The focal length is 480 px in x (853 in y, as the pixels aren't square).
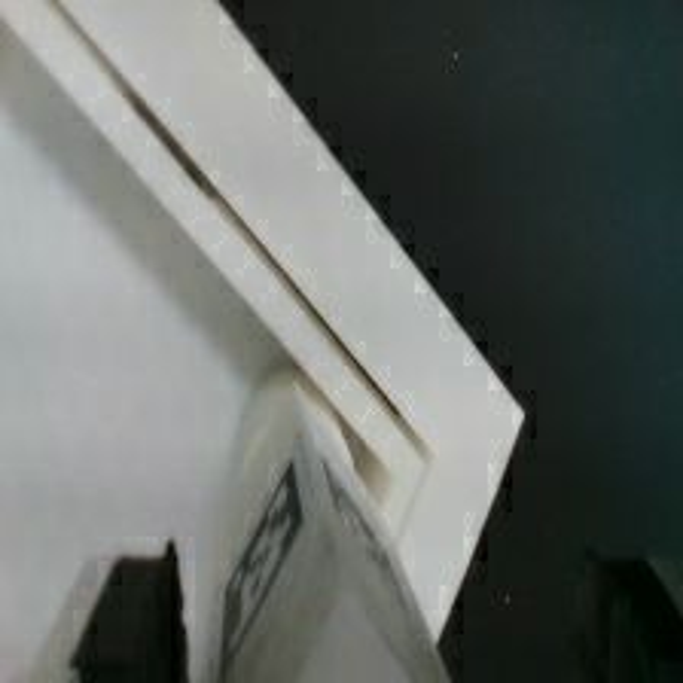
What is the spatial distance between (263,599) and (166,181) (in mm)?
61

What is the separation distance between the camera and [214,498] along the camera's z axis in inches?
5.62

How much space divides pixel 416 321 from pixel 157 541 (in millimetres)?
83

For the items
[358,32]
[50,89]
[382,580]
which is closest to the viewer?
[382,580]

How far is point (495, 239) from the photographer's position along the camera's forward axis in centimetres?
16.2

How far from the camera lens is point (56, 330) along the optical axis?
131mm

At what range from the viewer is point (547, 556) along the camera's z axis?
17.8 centimetres

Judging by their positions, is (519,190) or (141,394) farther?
(519,190)

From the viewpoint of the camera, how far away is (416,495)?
0.13 metres

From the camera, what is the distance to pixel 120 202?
5.17 inches

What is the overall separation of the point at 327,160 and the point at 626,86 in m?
0.12

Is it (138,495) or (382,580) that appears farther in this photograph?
(138,495)

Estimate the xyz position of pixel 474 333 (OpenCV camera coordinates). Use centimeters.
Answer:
(4.3, 0.0, 16.3)

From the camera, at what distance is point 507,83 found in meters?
0.16

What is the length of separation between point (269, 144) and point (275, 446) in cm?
4.0

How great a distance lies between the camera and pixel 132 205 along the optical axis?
132 millimetres

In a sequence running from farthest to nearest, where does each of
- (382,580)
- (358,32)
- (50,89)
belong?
(358,32) → (50,89) → (382,580)

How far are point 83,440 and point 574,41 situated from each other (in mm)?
168

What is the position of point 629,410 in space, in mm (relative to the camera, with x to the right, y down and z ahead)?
(105, 15, 179)

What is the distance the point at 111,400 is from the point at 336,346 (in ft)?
0.21

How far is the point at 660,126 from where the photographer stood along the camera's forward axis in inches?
6.73

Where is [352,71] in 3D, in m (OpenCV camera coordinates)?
(0.002, -0.045, 0.147)

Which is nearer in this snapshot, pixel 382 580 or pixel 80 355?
pixel 382 580
